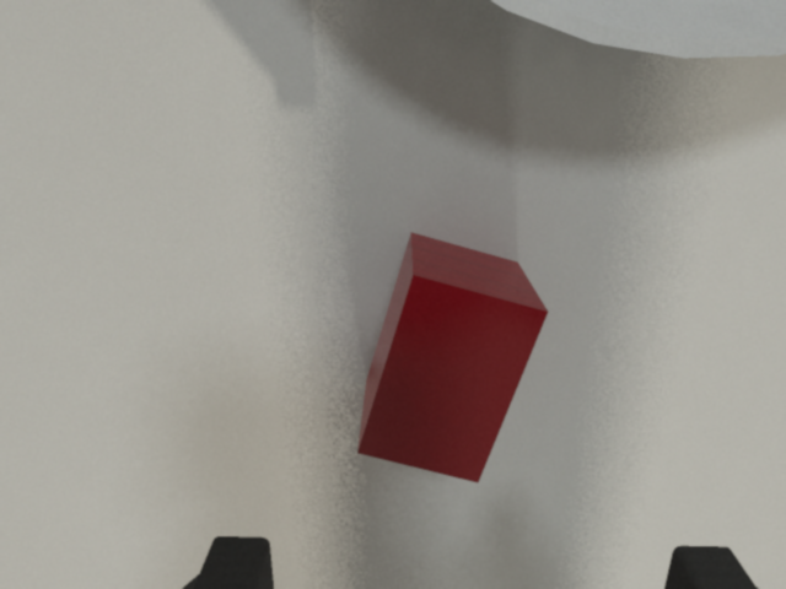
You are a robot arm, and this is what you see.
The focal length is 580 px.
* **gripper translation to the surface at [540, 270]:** Right: 0.027 metres, then up: 0.018 metres, then forward: 0.085 metres
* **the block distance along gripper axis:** 0.049 metres
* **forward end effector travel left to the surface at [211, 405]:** 0.084 metres
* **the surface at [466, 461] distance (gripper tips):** 0.053 metres
